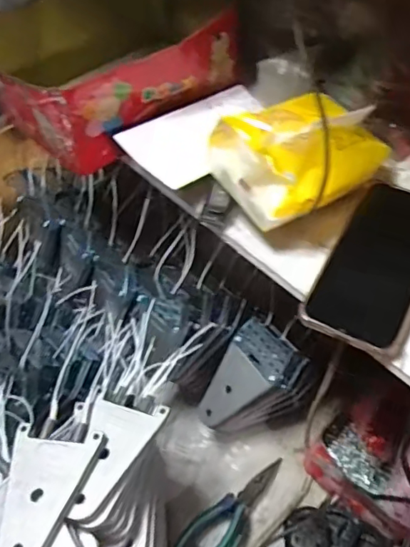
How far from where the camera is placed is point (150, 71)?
446 millimetres

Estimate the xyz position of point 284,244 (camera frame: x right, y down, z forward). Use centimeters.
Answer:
(6.6, -2.4, 41.9)

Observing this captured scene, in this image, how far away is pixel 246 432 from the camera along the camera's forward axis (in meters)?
0.624

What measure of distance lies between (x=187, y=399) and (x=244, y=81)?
15.11 inches

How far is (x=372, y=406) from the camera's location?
553 millimetres

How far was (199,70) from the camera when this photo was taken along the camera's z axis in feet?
1.593

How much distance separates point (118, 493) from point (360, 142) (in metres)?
0.340

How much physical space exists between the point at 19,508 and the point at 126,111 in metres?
0.326

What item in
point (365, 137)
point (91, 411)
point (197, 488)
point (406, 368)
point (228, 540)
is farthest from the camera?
point (197, 488)

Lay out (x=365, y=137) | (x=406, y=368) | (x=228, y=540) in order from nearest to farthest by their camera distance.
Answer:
(x=406, y=368), (x=365, y=137), (x=228, y=540)

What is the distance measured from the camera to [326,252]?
40.3 centimetres

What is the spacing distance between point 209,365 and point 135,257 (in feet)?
0.512

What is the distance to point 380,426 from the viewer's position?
1.808ft

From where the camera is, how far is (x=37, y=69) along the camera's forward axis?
522mm

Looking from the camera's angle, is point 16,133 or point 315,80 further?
point 16,133

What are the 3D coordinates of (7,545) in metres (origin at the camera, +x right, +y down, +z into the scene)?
(-0.136, 0.190, 0.383)

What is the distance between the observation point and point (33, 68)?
0.515m

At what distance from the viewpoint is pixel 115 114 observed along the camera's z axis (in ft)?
1.480

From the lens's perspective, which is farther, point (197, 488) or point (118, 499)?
point (197, 488)

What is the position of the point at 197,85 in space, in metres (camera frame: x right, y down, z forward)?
(-0.006, -0.182, 0.497)

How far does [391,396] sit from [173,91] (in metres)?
0.390

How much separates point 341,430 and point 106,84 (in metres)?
0.420

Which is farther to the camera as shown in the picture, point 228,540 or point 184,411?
point 184,411
